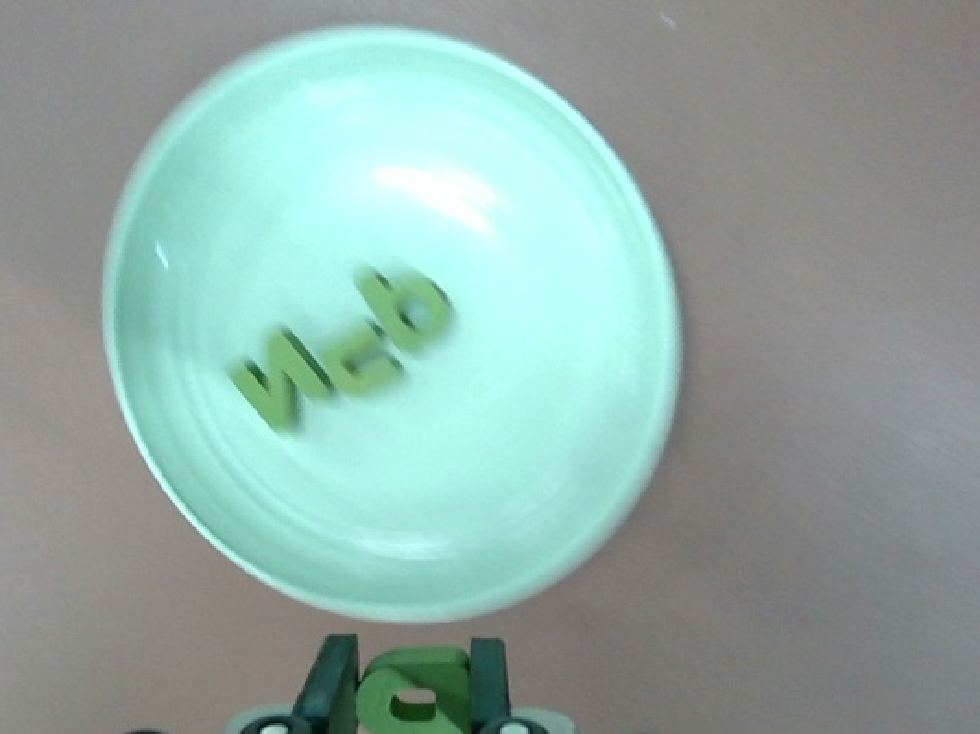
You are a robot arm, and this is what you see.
1. If the centre marker had to be moved to sit on the green letter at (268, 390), should the marker go left or right?
A. right
B. left
B
2. Tapping the green letter on its right edge sends it which way, away from the centre or toward the centre of the image?
A. toward the centre
B. away from the centre
B
